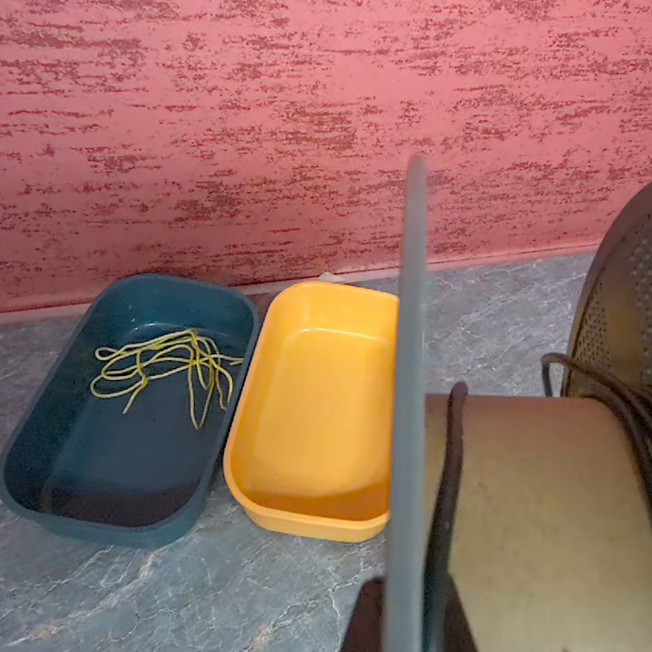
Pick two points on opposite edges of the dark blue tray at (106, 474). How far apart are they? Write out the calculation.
Real size ~ 25.0 cm
Edge pixels: (83, 539), (170, 277)
Size in the image = sqrt((170 - 83)**2 + (539 - 277)**2) = 276 px
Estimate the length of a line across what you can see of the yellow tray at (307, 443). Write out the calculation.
Real size ~ 25.1 cm
Edge pixels: (304, 535), (315, 282)
Size in the image = sqrt((315 - 304)**2 + (535 - 282)**2) = 253 px
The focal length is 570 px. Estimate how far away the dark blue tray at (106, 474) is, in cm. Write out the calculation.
Distance from the camera = focal length * real size / size in the image = 570 * 25.0 / 276 = 51.6 cm
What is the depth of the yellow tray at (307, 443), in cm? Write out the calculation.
Distance from the camera = focal length * real size / size in the image = 570 * 25.1 / 253 = 56.5 cm
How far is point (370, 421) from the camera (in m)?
0.591
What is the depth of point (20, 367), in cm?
57.6
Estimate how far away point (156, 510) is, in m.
0.498
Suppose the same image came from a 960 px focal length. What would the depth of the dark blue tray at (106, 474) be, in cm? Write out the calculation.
Distance from the camera = focal length * real size / size in the image = 960 * 25.0 / 276 = 87.0 cm
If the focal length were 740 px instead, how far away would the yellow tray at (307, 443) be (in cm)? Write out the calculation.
Distance from the camera = focal length * real size / size in the image = 740 * 25.1 / 253 = 73.4 cm
